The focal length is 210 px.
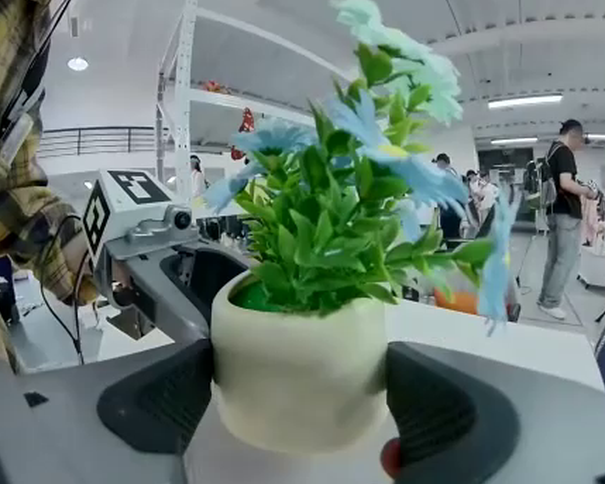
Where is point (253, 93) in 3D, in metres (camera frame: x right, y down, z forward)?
(-0.390, -1.208, 1.498)

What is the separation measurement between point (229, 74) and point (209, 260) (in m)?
1.557

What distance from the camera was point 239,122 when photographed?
1.090 meters

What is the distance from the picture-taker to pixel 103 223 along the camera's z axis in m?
0.139

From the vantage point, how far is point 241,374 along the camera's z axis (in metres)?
0.071

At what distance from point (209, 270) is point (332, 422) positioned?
0.175 metres

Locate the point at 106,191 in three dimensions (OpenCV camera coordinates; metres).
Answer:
(-0.170, -0.045, 0.141)

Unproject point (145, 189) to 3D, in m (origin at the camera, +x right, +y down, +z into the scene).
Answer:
(-0.158, -0.053, 0.182)

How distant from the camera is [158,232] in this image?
17.3 cm

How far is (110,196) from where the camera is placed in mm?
141

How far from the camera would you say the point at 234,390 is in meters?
0.073

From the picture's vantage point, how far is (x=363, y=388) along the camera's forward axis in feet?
0.233

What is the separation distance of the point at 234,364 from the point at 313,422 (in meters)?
0.037

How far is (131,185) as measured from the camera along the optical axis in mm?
170

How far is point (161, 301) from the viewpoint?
0.122 metres

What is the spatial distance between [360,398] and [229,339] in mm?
56
